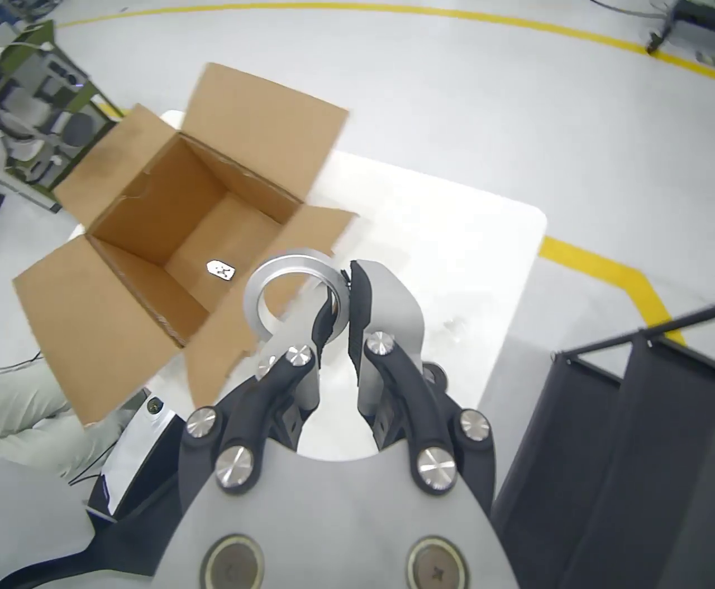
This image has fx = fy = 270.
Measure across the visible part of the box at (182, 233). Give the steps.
Real size ≈ 45.4 cm
Edges: (62, 389), (294, 90)
Size in the image = √((294 - 62)² + (389 - 90)²) = 378 px
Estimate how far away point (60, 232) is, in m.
1.600
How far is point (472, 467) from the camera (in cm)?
6.2
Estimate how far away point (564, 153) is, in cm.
112.1
